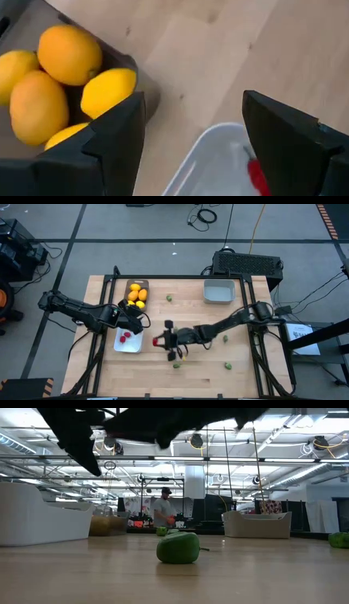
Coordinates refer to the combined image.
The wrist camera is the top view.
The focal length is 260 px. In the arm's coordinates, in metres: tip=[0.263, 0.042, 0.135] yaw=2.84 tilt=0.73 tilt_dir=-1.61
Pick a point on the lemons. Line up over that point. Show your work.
Lemons: at (63, 77)
Spot straight below the gripper: (207, 123)
Error right in the image ≈ -0.146 m
Error up in the image ≈ 0.053 m
Image right, in the arm's axes = (cos(yaw), sin(yaw)) = (cos(2.84), sin(2.84)) = (-0.955, 0.297)
Image up, in the arm's axes = (-sin(yaw), cos(yaw)) = (-0.297, -0.955)
Move = error right × image right + error up × image up = -0.146 × (-0.955, 0.297) + 0.053 × (-0.297, -0.955) = (0.124, -0.094) m
Goal = tip + move = (0.263, 0.042) + (0.124, -0.094) = (0.387, -0.052) m
Length of the move = √(0.124² + (-0.094)²) = 0.156 m
Lined up to begin with (within 0.02 m)? 0.156 ≥ 0.02, so no
